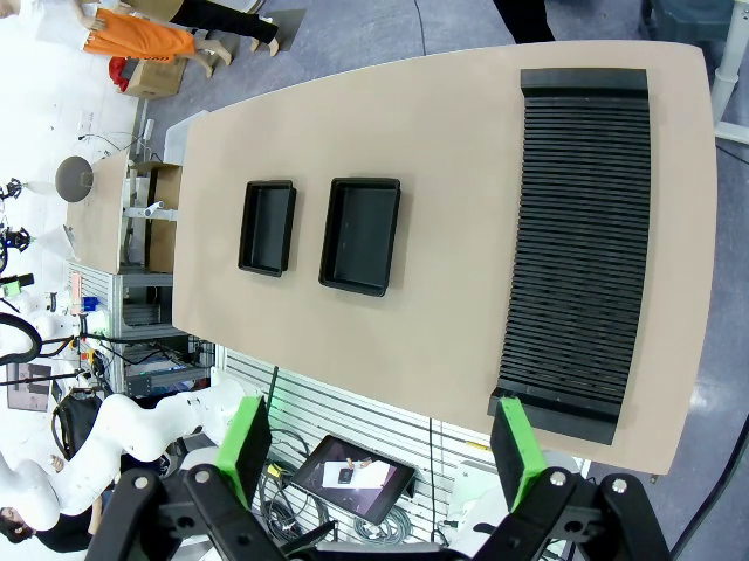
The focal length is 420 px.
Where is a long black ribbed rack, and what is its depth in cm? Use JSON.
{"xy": [581, 248], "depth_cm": 49.3}
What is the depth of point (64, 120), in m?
2.544
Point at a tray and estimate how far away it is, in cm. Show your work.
Location: (363, 207)
Edges: (352, 291), (367, 178)
Size in the image = sqrt((367 - 352)^2 + (291 - 178)^2) = 114 px
True size: about 19.1 cm
Depth = focal length * true size / size in the image = 420 * 19.1 / 114 = 70.4 cm
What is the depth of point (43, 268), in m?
2.568
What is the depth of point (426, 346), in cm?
65.3
